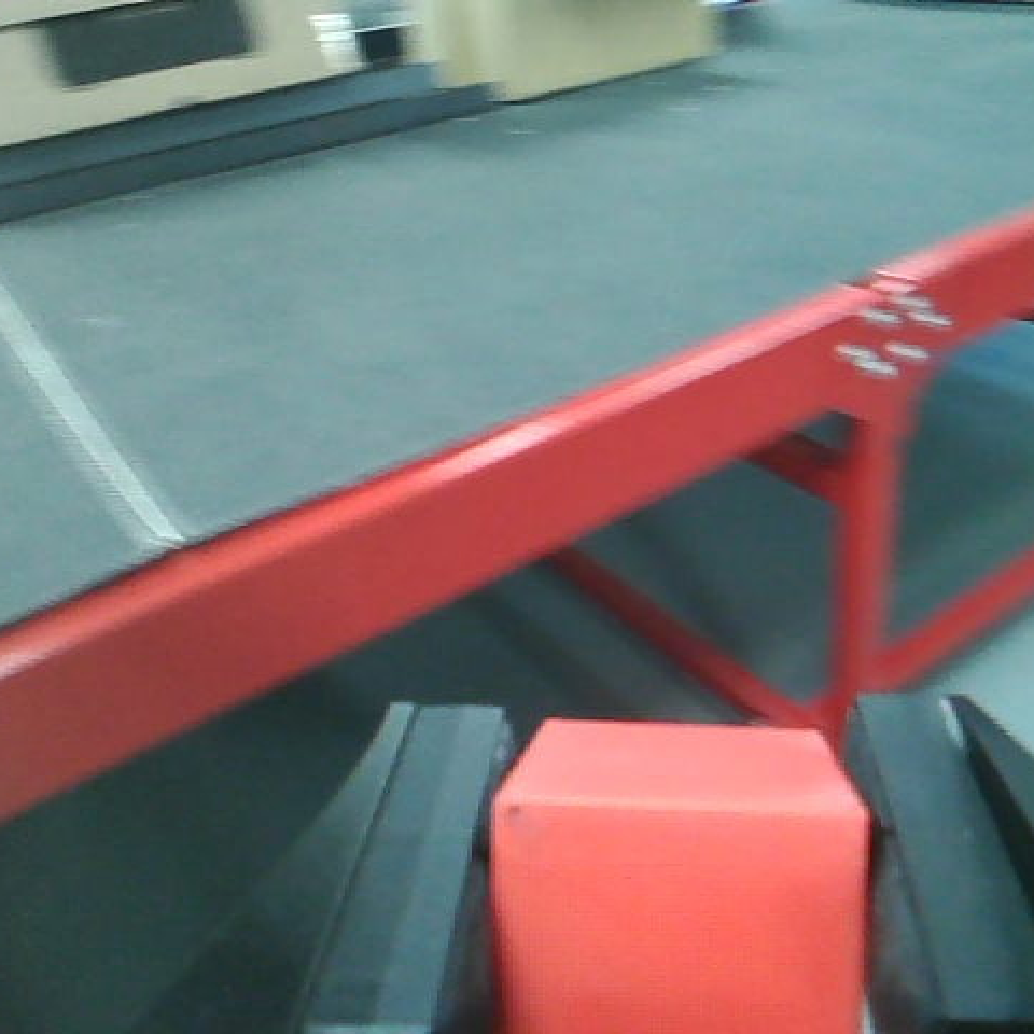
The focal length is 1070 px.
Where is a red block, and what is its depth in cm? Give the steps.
Position in the image: (677, 905)
Endpoints: (492, 876), (869, 876)
Size in pixels = 869 - 492 = 377 px
Physical size ≈ 3.4 cm
Distance = focal length × physical size / size in pixels = 1070 × 3.4 / 377 = 9.6 cm
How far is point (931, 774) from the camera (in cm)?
9.9
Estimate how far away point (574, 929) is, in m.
0.10
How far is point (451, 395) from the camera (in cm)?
79.1
